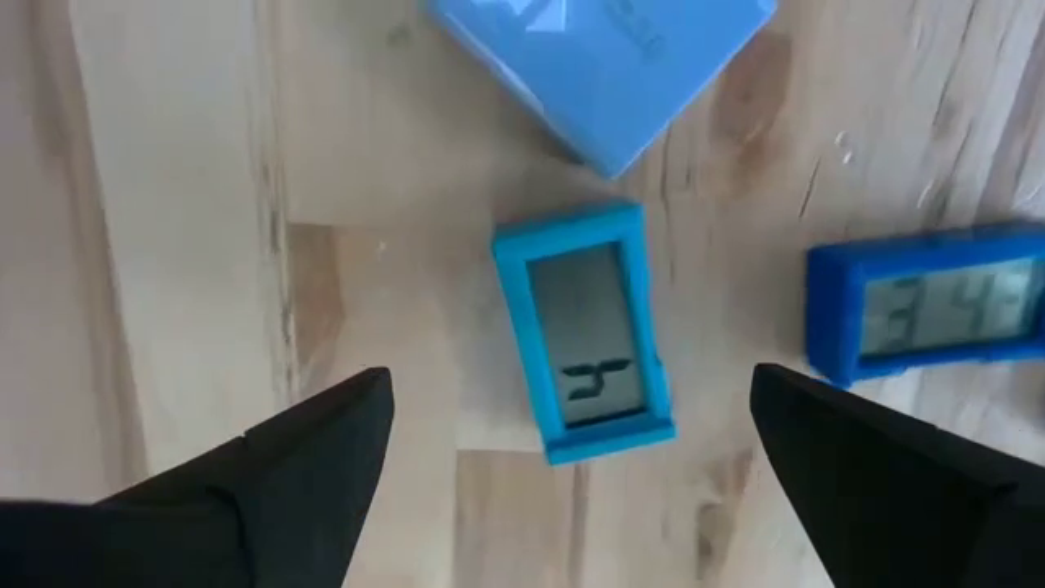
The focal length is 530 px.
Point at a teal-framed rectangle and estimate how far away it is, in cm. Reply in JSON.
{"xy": [608, 222], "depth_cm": 12.0}
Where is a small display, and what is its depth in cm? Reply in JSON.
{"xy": [970, 304], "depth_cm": 13.3}
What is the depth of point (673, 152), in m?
0.130
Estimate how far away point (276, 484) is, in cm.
6.5
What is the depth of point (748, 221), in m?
0.136
